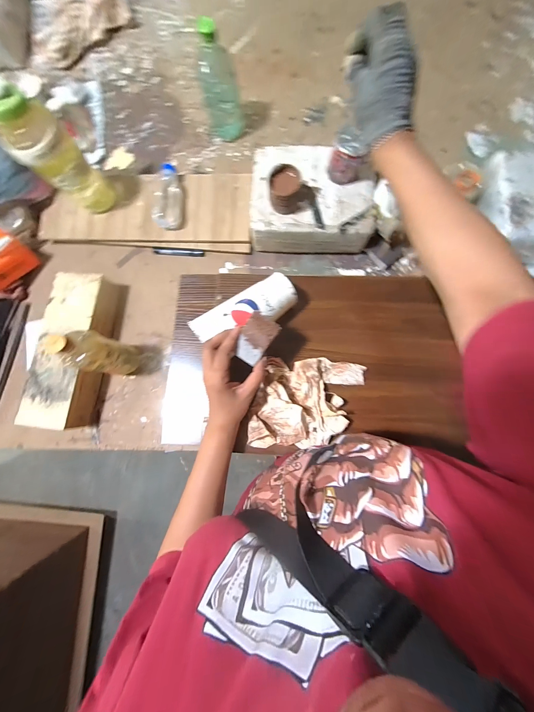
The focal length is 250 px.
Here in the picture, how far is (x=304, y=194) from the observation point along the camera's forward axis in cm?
54.1

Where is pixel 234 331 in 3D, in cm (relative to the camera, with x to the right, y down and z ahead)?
(-4.6, -3.4, 35.5)

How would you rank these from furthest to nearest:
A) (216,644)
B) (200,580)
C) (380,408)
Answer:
(380,408) > (200,580) > (216,644)

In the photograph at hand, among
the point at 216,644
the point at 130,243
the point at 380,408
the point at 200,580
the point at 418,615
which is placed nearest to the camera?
the point at 418,615

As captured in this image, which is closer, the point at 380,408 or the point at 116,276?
the point at 380,408

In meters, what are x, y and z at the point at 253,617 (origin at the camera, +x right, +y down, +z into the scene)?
(-0.010, 0.191, 0.183)

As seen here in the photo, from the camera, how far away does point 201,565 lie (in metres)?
0.229

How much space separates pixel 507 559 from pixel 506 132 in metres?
0.983

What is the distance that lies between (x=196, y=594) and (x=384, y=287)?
0.476m

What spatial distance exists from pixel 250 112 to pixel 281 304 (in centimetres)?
63.9

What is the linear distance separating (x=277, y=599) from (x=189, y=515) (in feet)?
0.648

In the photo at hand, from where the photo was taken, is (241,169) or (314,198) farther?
(241,169)

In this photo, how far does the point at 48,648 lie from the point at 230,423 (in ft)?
5.493

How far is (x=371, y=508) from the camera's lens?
0.658 ft

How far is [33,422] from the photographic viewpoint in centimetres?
51.7

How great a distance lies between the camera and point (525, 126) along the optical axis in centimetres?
63.7

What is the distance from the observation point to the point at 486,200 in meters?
0.571

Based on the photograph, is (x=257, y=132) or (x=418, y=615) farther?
(x=257, y=132)

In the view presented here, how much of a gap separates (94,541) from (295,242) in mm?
1751

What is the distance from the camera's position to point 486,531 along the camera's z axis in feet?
0.503

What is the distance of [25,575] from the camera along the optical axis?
1.018 meters

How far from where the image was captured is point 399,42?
0.279 m

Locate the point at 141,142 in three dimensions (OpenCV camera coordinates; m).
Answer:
(-0.347, -0.592, 0.696)
